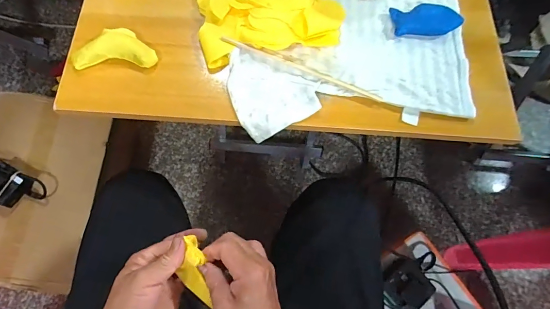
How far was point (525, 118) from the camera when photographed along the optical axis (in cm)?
110.8

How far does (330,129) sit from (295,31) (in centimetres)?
14.4

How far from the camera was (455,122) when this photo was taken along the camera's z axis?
1.533 ft

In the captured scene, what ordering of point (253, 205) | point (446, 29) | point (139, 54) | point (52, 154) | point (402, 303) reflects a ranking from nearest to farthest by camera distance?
1. point (139, 54)
2. point (446, 29)
3. point (402, 303)
4. point (52, 154)
5. point (253, 205)

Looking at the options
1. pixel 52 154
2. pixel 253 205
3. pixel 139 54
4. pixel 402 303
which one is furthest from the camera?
pixel 253 205

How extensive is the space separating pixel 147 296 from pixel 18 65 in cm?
105.3

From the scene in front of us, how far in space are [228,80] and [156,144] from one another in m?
0.56

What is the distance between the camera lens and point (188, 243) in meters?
0.33

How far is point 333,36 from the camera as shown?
48.2 cm

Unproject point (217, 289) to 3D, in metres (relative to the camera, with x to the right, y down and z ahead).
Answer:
(-0.055, 0.129, 0.320)

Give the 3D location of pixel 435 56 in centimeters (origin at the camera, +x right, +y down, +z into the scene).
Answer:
(22.2, -13.7, 50.1)

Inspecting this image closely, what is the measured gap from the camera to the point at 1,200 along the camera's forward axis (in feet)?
2.11

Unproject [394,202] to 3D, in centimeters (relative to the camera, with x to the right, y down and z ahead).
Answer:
(31.5, 12.8, 95.2)

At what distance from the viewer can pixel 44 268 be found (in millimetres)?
642

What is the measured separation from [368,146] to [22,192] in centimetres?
85.8

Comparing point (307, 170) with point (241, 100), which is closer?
point (241, 100)

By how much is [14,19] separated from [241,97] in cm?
101.1

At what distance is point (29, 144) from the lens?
0.72 m

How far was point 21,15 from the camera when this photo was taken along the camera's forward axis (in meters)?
1.02

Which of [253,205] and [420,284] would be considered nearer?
[420,284]

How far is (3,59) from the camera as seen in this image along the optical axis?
3.181ft

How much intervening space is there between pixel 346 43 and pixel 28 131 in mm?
708

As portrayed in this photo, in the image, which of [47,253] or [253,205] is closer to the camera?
[47,253]
